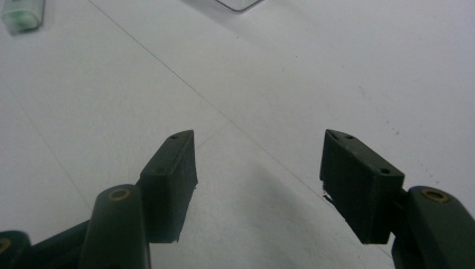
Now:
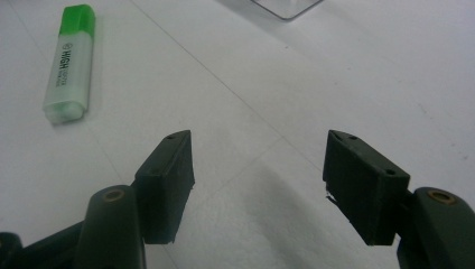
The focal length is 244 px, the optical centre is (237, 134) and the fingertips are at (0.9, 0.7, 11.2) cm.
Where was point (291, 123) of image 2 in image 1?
[240, 108]
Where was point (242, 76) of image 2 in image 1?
[193, 66]
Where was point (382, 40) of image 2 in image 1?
[327, 30]
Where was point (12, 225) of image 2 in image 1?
out of view
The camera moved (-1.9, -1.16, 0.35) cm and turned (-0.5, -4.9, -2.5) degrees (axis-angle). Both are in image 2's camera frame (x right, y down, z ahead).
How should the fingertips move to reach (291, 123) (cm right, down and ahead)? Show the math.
In image 1: (240, 108)
Lens distortion: small
With the camera's turn undone = (240, 108) rotated by (0.5, 4.9, 2.5) degrees = (262, 106)
Shift in x = 262 - 291 = -29 px
Pixels from centre = 262 - 237 = 25 px
Depth = (focal length · move right - pixels from centre · move ahead) / shift = (244 · (-1.9) - 25 · 0.35) / (-29) = (-463.6 - 8.75) / (-29) = -472.35 / (-29) = 16.3 cm
Right of the camera = (x - centre x) · depth / focal length = (291 - 237) · 16.3 / 244 = 3.6 cm
Down from the camera = (y - centre y) · depth / focal length = (123 - 134) · 16.3 / 244 = -0.7 cm
Offset = (right, down, depth) - fingertips = (3.6, -0.7, 16.3) - (0.9, 0.7, 11.2) = (2.7, -1.4, 5.1) cm
Between the fingers? no
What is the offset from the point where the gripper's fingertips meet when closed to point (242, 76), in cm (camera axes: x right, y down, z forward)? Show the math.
In image 1: (193, 66)
Lens distortion: small
With the camera's turn undone = (193, 66) rotated by (0.5, 4.9, 2.5) degrees = (217, 63)
Shift in x = 217 - 242 = -25 px
Pixels from centre = 217 - 237 = -20 px
Depth = (focal length · move right - pixels from centre · move ahead) / shift = (244 · (-1.9) - (-20) · 0.35) / (-25) = (-463.6 - (-7)) / (-25) = -456.6 / (-25) = 18.3 cm
Right of the camera = (x - centre x) · depth / focal length = (242 - 237) · 18.3 / 244 = 0.4 cm
Down from the camera = (y - centre y) · depth / focal length = (76 - 134) · 18.3 / 244 = -4.4 cm
Offset = (right, down, depth) - fingertips = (0.4, -4.4, 18.3) - (0.9, 0.7, 11.2) = (-0.5, -5.1, 7.1) cm
Between the fingers? no
